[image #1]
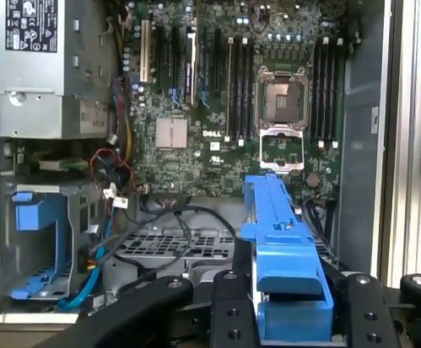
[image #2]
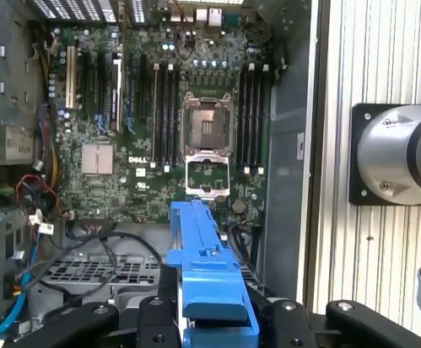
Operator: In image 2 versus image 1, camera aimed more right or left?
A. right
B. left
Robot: A
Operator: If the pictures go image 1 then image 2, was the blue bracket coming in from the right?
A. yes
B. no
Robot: A
